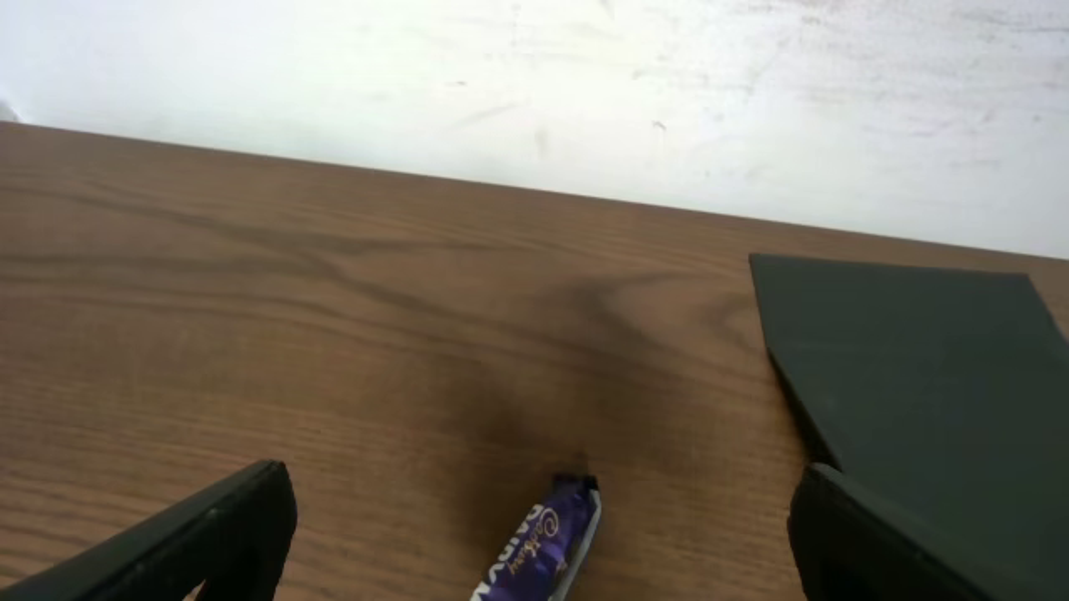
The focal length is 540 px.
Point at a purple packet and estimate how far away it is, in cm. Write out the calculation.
Position in the image: (540, 560)
Edge pixels: (518, 530), (577, 571)
Size in pixels = sqrt((577 - 518)**2 + (571 - 530)**2) = 72 px
Actual size ~ 3.3 cm
Depth = focal length * actual size / size in pixels = 540 * 3.3 / 72 = 24.8 cm
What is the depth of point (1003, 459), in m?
0.300
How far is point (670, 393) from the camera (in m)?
0.325
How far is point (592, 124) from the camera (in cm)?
41.5
